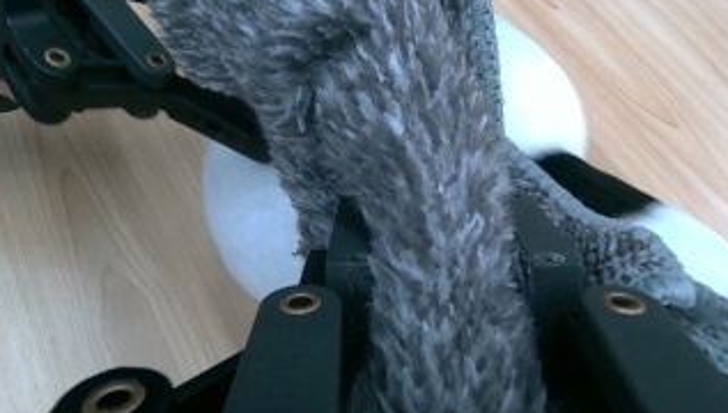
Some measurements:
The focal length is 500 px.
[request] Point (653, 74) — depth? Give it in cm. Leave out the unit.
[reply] 27.3
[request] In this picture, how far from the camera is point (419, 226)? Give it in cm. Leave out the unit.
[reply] 7.4
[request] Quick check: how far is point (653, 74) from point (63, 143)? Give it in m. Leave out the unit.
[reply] 0.320
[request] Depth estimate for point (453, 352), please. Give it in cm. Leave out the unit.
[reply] 6.8
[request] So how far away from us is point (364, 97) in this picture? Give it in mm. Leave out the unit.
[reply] 78
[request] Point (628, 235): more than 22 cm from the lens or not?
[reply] no
